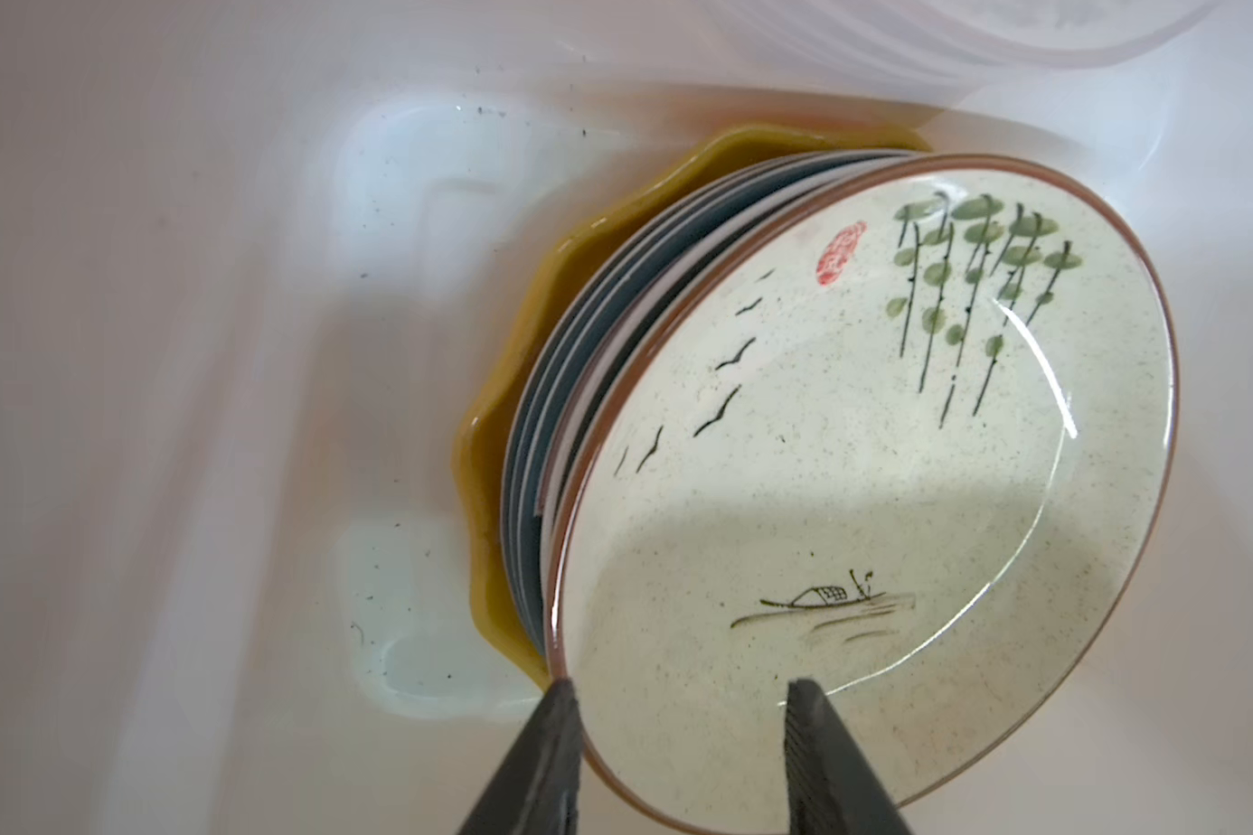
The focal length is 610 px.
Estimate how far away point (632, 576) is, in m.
0.148
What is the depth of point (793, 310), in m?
0.140
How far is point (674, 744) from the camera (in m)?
0.157
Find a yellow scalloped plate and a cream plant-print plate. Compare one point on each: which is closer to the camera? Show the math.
Yellow scalloped plate: at (748, 145), depth: about 14.5 cm
Cream plant-print plate: at (881, 514), depth: about 17.5 cm
Depths: 14.5 < 17.5
Answer: yellow scalloped plate
